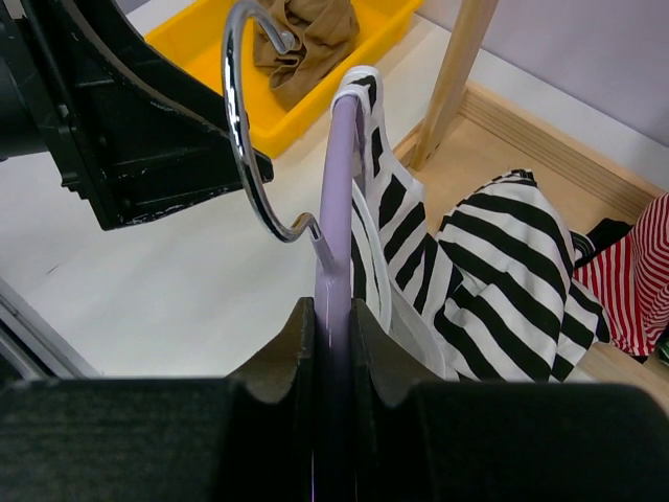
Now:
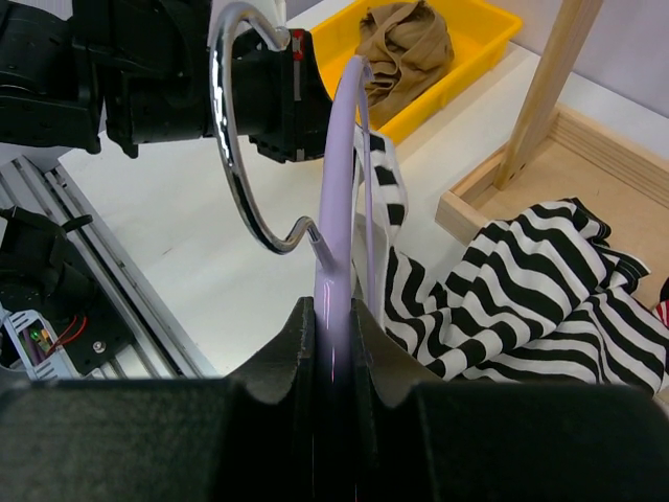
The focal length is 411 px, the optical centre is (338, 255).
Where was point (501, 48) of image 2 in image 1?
[406, 20]
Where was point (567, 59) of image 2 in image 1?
[476, 35]
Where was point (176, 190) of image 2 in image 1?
[55, 195]
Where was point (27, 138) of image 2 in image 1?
moved
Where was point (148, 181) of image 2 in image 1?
[17, 185]
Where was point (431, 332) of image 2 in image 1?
hidden
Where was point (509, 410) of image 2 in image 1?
on the gripper
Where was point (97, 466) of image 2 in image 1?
on the gripper
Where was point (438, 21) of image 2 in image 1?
out of view
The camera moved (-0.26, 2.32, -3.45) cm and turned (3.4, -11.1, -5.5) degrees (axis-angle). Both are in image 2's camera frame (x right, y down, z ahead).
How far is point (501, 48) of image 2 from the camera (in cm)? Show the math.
Match in image 1: (406, 20)
Lens distortion: small
Corrected for the turn = (406, 20) rotated by (-3.4, 11.1, 5.5) degrees = (510, 51)
Disparity in x = 510 - 501 = 9 px, too small to triangulate
Depth ≈ 63.8 cm
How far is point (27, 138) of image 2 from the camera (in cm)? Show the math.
Match in image 1: it moved, so can't triangulate
Depth ≈ 25.3 cm
